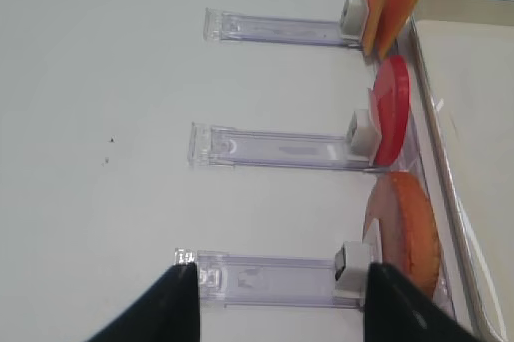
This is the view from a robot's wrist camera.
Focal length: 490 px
Measure the gap from the fingertips to the white tray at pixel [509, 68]. 0.440 metres
